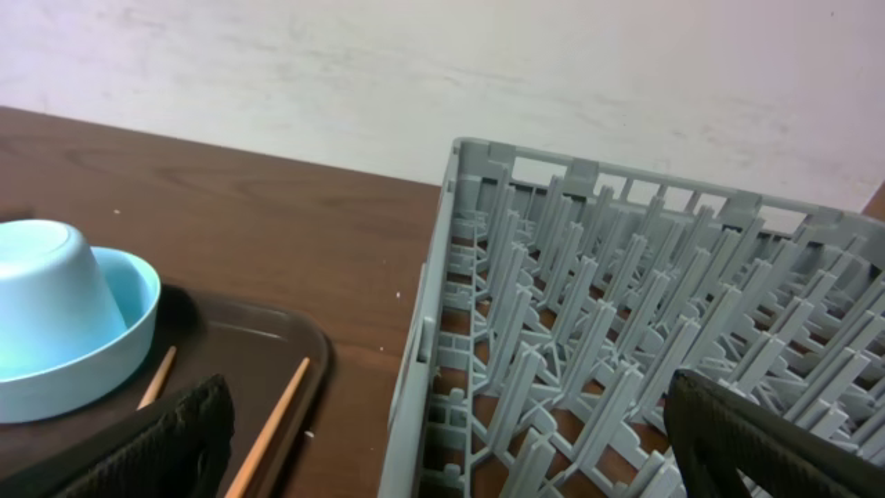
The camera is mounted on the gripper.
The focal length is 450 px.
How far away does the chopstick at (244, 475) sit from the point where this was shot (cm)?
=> 23.3 cm
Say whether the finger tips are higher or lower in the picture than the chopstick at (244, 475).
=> higher
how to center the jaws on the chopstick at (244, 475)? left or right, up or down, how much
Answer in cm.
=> 10.2 cm to the left, then 13.4 cm down
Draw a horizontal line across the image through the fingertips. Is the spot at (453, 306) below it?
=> no
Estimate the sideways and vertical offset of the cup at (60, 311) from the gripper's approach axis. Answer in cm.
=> 20.0 cm to the left, then 5.7 cm down
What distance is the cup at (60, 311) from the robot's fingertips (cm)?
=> 24.3 cm
